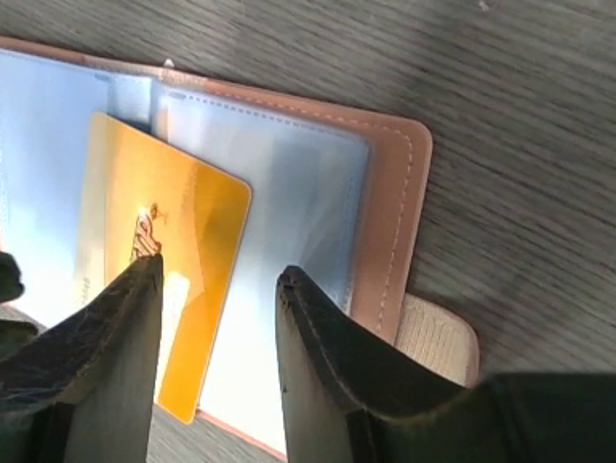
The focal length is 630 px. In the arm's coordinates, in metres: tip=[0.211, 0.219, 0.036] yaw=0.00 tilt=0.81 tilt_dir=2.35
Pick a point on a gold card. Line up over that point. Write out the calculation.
Gold card: pixel (156, 199)
Spot straight below the gripper: (255, 250)
Error right in the image ≈ -0.030 m
Error up in the image ≈ 0.008 m
Image right, in the arm's axes = (cos(yaw), sin(yaw)) = (cos(0.00), sin(0.00)) = (1.000, 0.000)
Image up, in the arm's axes = (-sin(yaw), cos(yaw)) = (0.000, 1.000)
Move = error right × image right + error up × image up = -0.030 × (1.000, 0.000) + 0.008 × (0.000, 1.000) = (-0.030, 0.008) m
New position = tip + move = (0.211, 0.219) + (-0.030, 0.008) = (0.181, 0.227) m
Length of the move = √((-0.030)² + 0.008²) = 0.031 m
Lined up to begin with (within 0.02 m)? 0.031 ≥ 0.02, so no
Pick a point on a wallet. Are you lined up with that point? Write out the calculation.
Wallet: pixel (333, 173)
Spot straight below the gripper: (255, 250)
Error right in the image ≈ 0.020 m
Error up in the image ≈ 0.024 m
Image right, in the arm's axes = (cos(yaw), sin(yaw)) = (cos(0.00), sin(0.00)) = (1.000, 0.000)
Image up, in the arm's axes = (-sin(yaw), cos(yaw)) = (0.000, 1.000)
Move = error right × image right + error up × image up = 0.020 × (1.000, 0.000) + 0.024 × (0.000, 1.000) = (0.020, 0.024) m
New position = tip + move = (0.211, 0.219) + (0.020, 0.024) = (0.231, 0.243) m
Length of the move = √(0.020² + 0.024²) = 0.031 m
Lined up (within 0.02 m)? 0.031 ≥ 0.02, so no
